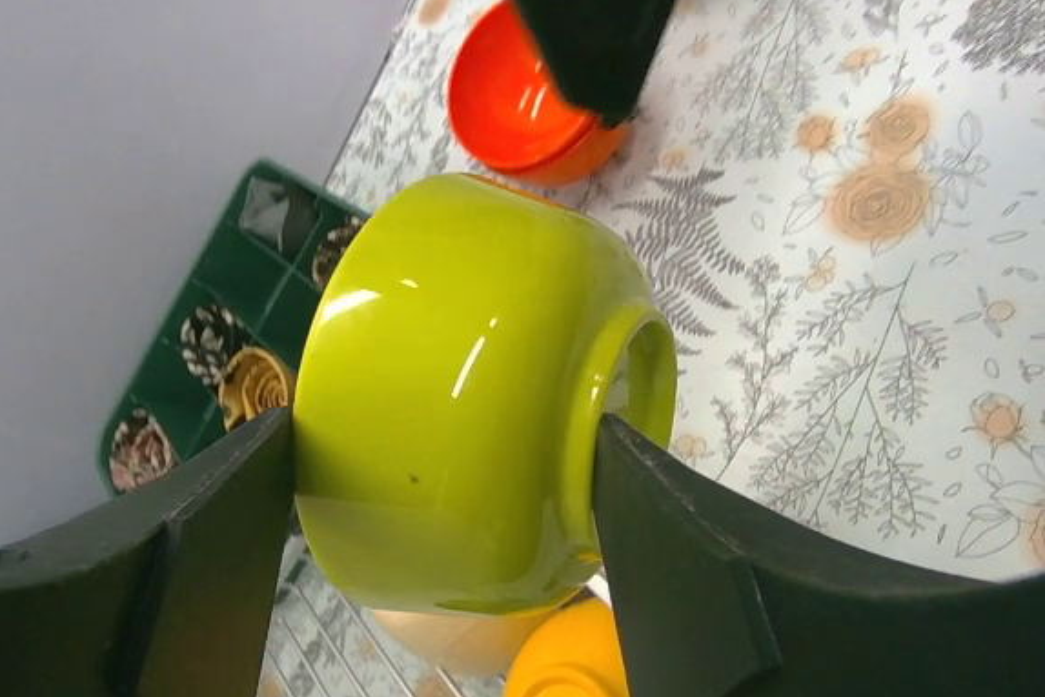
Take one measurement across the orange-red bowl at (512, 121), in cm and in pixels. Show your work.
True size ≈ 11.6 cm
Edge pixels: (463, 47), (582, 178)
Apparent size = √((582 - 463)² + (178 - 47)²) = 177 px
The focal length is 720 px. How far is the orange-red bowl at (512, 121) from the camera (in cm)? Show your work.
Depth = focal length × true size / apparent size = 720 × 11.6 / 177 = 47.2 cm
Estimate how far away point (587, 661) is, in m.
0.273
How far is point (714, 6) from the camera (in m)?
0.451
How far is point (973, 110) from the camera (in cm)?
33.5
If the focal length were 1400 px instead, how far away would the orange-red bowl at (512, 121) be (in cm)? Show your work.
Depth = focal length × true size / apparent size = 1400 × 11.6 / 177 = 91.8 cm
